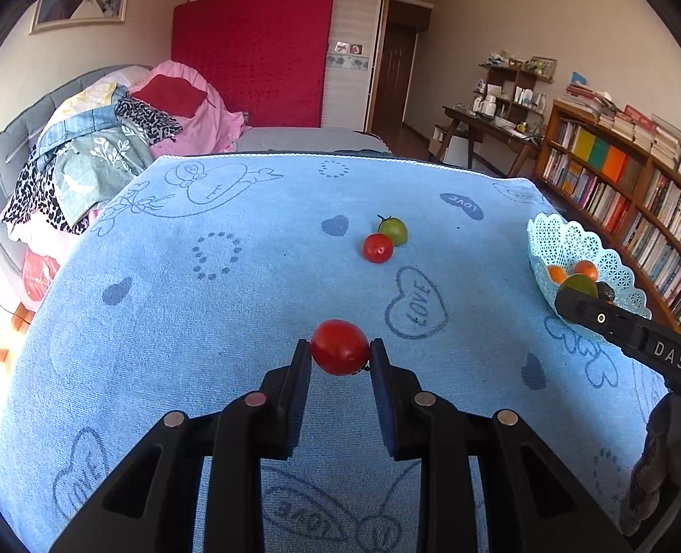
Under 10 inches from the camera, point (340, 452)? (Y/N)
Y.
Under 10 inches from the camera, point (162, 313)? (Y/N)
Y.
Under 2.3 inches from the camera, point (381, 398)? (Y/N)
N.
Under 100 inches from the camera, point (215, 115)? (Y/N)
Y.
